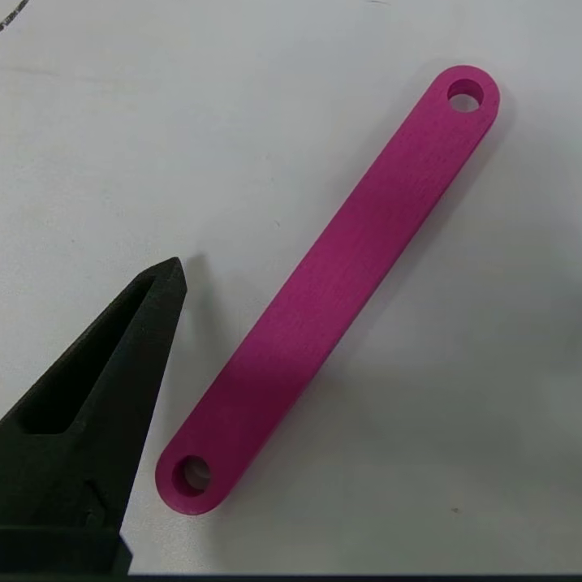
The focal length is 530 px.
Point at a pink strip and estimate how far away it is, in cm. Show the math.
Position in the image: (275, 361)
Edges: (171, 506), (485, 72)
Apparent span = √((485 - 171)² + (506 - 72)²) = 536 px
Physical span ≈ 12.8 cm
Depth = focal length × physical span / apparent span = 530 × 12.8 / 536 = 12.7 cm
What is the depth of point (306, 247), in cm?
13.6
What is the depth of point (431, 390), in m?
0.128
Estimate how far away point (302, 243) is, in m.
0.136
